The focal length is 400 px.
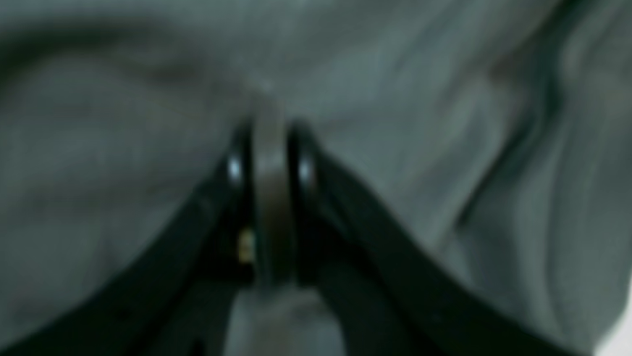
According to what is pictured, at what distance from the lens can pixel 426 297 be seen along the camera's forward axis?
6.2cm

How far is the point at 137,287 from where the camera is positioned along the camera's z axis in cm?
6.1

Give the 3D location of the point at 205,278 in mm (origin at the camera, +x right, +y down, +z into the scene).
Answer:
(-20, 18, 71)

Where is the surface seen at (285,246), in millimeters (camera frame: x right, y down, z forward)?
(-8, 17, 95)

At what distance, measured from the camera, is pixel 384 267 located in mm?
68

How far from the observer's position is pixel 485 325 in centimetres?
5.8

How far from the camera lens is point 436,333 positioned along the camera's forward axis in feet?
0.181

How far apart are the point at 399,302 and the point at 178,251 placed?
38 mm

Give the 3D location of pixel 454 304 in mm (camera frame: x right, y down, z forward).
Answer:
(20, 19, 61)

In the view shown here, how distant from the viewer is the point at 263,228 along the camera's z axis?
0.093 m

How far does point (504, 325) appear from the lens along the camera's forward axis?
5.8 cm

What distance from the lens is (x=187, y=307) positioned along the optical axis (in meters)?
0.063

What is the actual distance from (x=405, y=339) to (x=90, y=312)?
0.046 metres

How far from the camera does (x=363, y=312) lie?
7.4 centimetres
